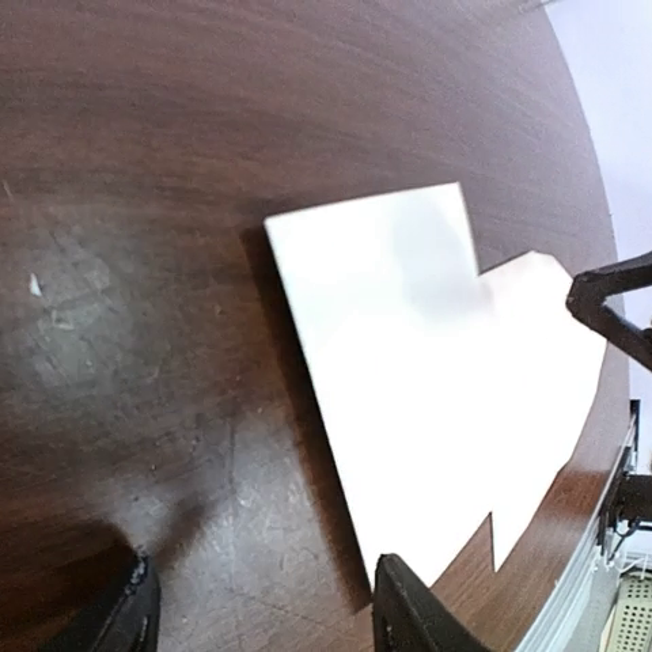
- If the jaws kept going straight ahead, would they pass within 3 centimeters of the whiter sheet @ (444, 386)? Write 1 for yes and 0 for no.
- 0
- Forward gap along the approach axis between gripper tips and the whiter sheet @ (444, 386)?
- 0.091 meters.
